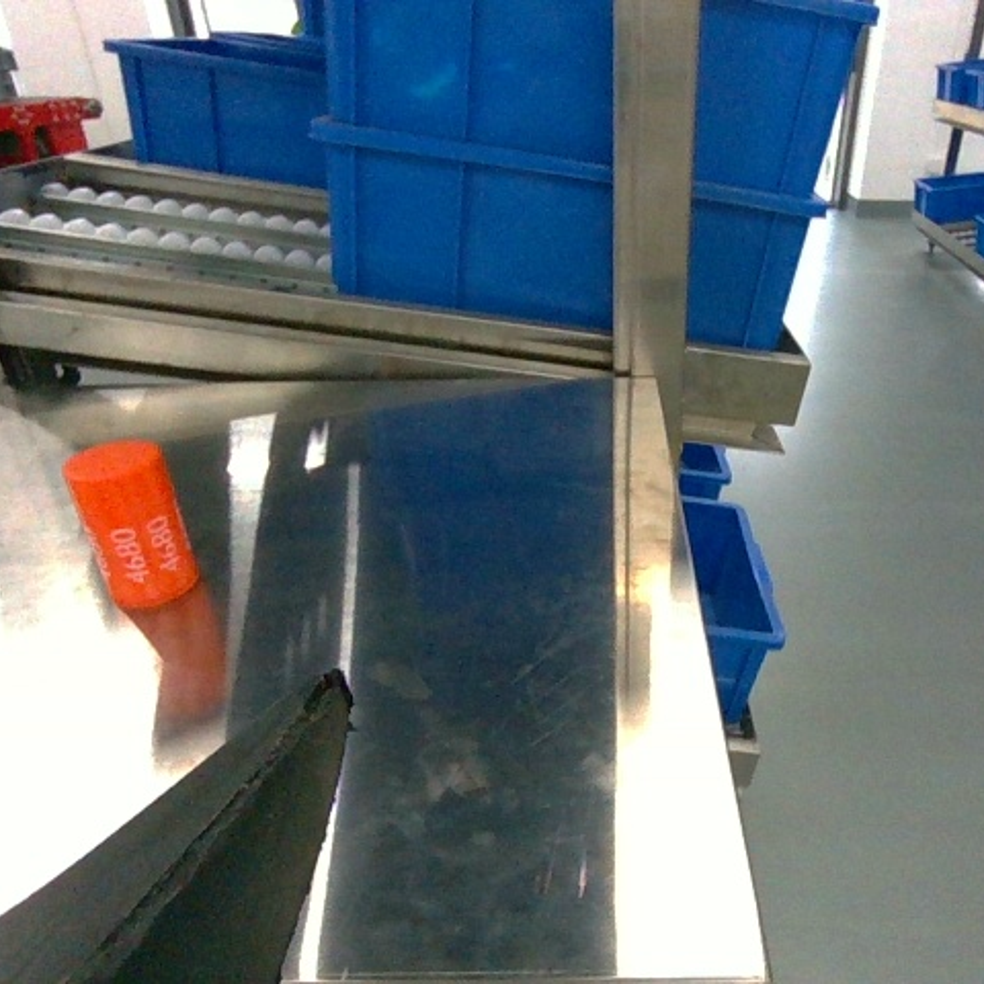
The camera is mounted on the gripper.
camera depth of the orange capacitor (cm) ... 42.6
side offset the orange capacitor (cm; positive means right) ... -26.2
